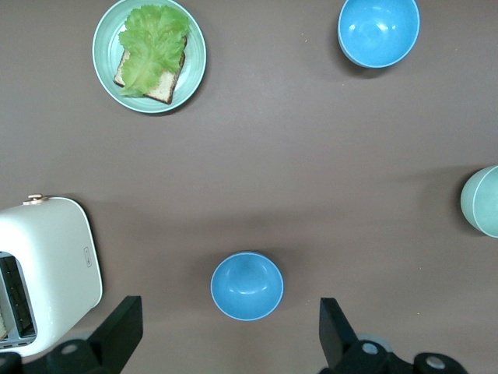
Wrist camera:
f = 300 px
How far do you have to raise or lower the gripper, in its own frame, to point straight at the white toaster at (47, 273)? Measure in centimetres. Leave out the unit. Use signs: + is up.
-8.6
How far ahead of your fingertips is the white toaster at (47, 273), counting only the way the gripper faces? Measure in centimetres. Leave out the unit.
27.6
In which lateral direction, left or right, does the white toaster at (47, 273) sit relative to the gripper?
left
